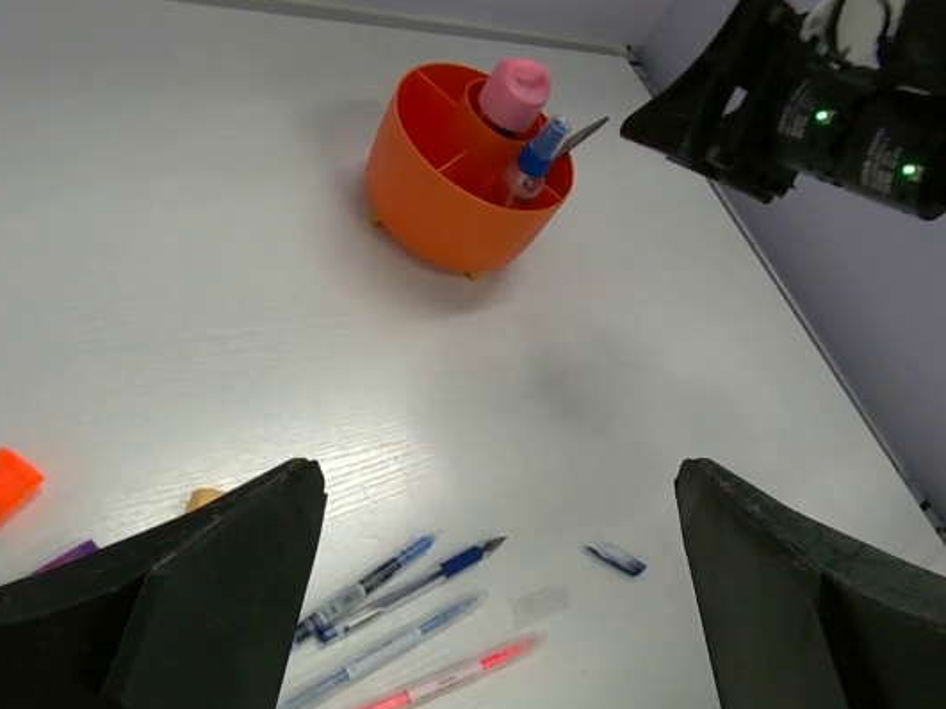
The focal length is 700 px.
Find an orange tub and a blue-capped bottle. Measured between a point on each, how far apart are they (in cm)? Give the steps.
Orange tub: at (435, 170), depth ≈ 46.9 cm
Blue-capped bottle: at (526, 175), depth ≈ 50.6 cm
Difference in the image plane ≈ 6.2 cm
Depth difference = 50.6 - 46.9 = 3.7 cm
Total distance = √(difference in the image plane² + depth difference²) = √(6.2² + 3.7²) = 7.2 cm
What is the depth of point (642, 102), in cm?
85.7
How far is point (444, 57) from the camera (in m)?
0.698
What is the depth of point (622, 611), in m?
0.489
